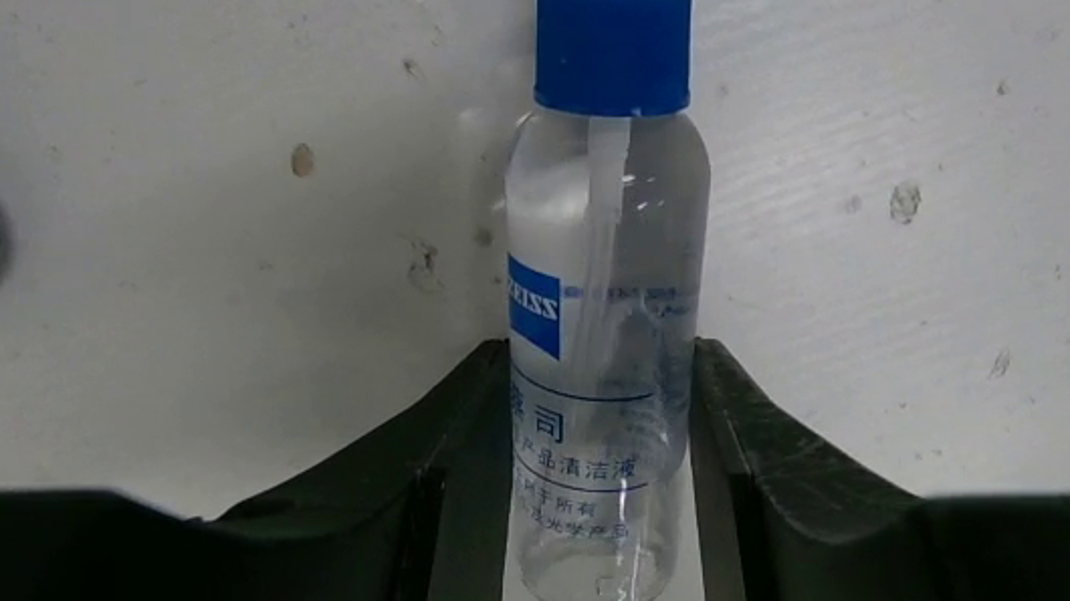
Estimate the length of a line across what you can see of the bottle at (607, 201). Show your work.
Physical size ≈ 3.1 cm
Edges: (507, 201), (707, 201)
Apparent size = 707 − 507 = 200 px
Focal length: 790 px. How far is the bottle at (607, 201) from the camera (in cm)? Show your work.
Distance from the camera = focal length × physical size / apparent size = 790 × 3.1 / 200 = 12.2 cm
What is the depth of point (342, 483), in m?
0.079
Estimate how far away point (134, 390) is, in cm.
14.4
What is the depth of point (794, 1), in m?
0.132
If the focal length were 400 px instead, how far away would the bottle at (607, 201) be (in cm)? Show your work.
Distance from the camera = focal length × physical size / apparent size = 400 × 3.1 / 200 = 6.2 cm
